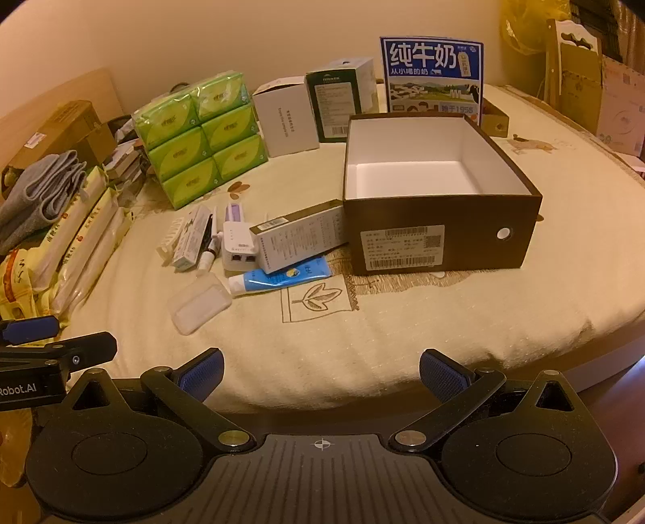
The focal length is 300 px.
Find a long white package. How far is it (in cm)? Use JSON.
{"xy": [72, 264], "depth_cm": 45.4}
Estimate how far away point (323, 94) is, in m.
0.647
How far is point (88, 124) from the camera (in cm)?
71.5
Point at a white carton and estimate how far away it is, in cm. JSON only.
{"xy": [283, 106], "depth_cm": 63.8}
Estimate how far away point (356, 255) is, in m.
0.376
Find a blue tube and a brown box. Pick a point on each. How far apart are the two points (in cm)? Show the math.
Blue tube: pixel (256, 281), depth ≈ 40.3 cm
Brown box: pixel (408, 222), depth ≈ 32.9 cm
Offset in the image plane ≈ 19.8 cm
Depth offset = 40.3 − 32.9 = 7.4 cm
Total distance = √(offset in the image plane² + depth offset²) = √(19.8² + 7.4²) = 21.1 cm
